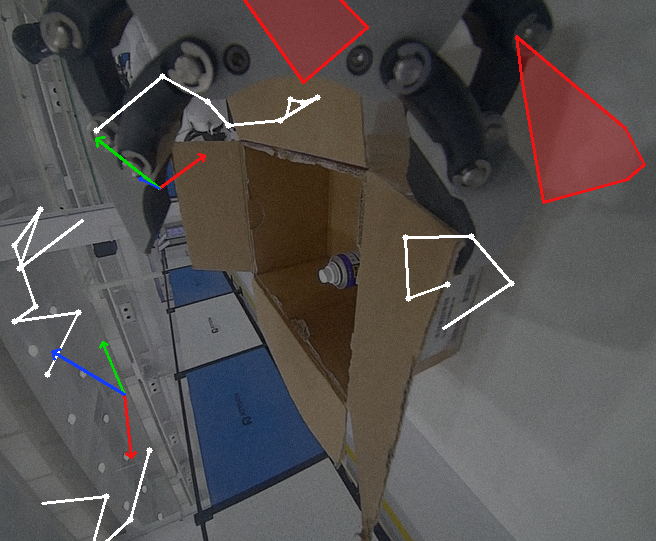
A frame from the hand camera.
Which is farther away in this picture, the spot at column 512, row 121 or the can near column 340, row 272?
the can near column 340, row 272

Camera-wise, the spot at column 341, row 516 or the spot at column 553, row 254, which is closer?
the spot at column 553, row 254

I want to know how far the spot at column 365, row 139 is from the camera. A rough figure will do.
~184 mm

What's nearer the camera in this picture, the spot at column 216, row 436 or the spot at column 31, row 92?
the spot at column 216, row 436

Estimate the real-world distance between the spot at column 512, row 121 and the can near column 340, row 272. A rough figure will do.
~232 mm

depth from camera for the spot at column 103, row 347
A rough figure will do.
~6471 mm

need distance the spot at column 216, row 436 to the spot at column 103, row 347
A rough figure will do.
~6077 mm

